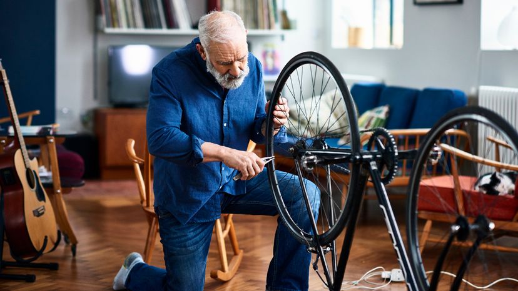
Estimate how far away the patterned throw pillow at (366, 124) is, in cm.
519.9
